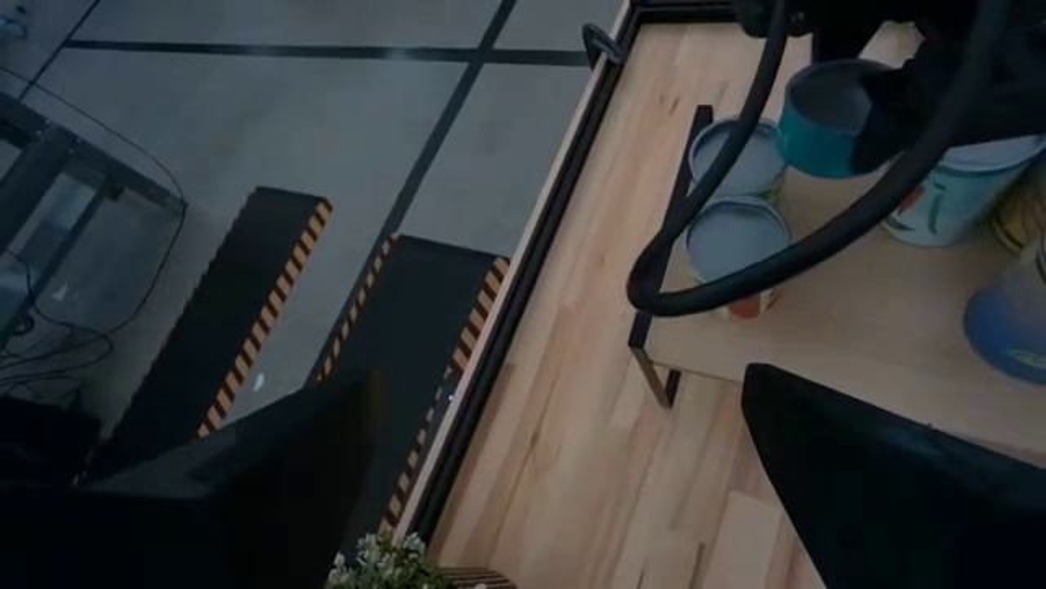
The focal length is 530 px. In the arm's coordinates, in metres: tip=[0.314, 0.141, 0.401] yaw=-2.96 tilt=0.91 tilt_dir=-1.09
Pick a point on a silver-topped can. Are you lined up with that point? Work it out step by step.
Silver-topped can: at (754, 179)
Spot straight below the gripper: (711, 542)
Gap right in the picture ~ 0.073 m
Gap up in the picture ~ 0.199 m
Picture right, in the arm's axes = (cos(yaw), sin(yaw)) = (cos(-2.96), sin(-2.96)) = (-0.984, -0.181)
Picture up, in the arm's axes = (-sin(yaw), cos(yaw)) = (0.181, -0.984)
Move = gap right * picture right + gap up * picture up = 0.073 * (-0.984, -0.181) + 0.199 * (0.181, -0.984) = (-0.036, -0.209) m
Goal = tip + move = (0.314, 0.141) + (-0.036, -0.209) = (0.278, -0.068) m
Distance to move = sqrt((-0.036)**2 + (-0.209)**2) = 0.212 m
Lined up (within 0.02 m)? 0.212 >= 0.02, so no
